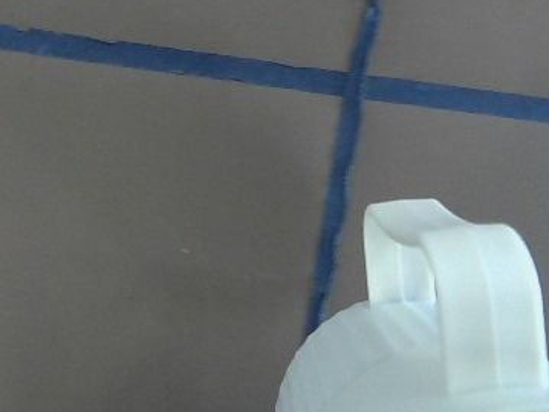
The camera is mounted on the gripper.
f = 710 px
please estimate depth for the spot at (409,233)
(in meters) 0.16 m.
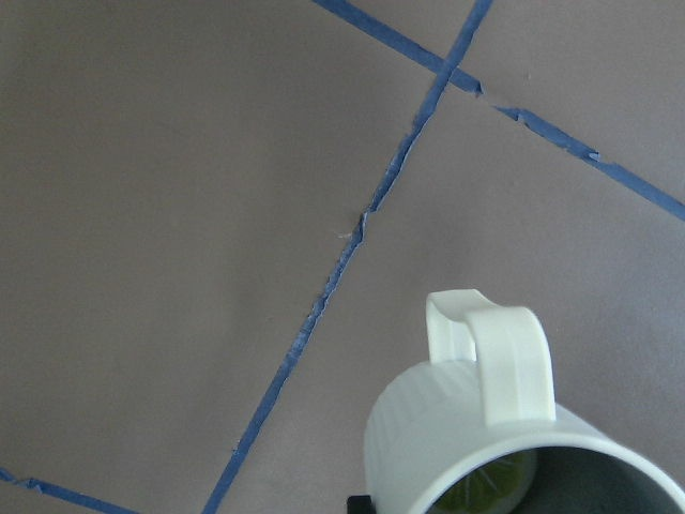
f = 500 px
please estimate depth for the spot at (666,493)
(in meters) 0.13 m.
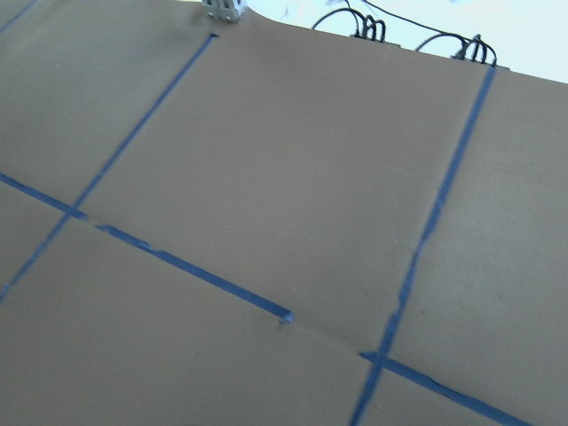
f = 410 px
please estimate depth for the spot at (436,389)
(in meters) 0.35 m.
